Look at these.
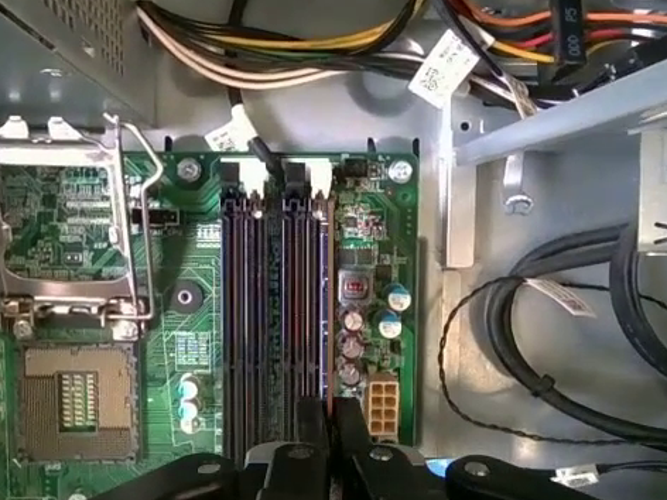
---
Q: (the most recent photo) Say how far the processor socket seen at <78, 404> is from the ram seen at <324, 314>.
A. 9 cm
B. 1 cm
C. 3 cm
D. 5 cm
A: A. 9 cm
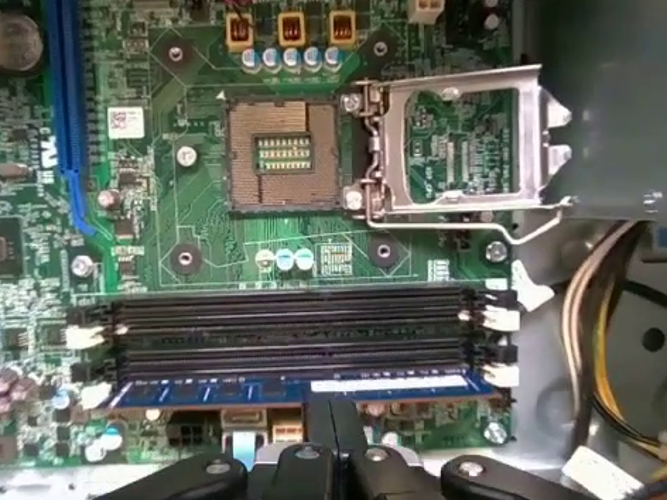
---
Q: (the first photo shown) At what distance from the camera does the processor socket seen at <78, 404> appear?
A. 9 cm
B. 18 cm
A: B. 18 cm
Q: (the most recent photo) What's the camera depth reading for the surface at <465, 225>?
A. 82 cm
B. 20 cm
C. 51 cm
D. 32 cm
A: B. 20 cm
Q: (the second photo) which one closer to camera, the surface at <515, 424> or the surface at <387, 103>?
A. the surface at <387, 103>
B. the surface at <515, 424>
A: A. the surface at <387, 103>
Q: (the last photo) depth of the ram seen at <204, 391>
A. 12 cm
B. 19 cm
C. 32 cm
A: B. 19 cm
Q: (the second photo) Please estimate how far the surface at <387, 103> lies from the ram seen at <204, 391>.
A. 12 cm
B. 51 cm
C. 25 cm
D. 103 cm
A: A. 12 cm
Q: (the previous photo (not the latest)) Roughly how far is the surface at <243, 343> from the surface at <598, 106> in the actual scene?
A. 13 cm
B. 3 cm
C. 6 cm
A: A. 13 cm
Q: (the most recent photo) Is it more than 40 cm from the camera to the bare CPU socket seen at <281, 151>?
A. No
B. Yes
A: A. No
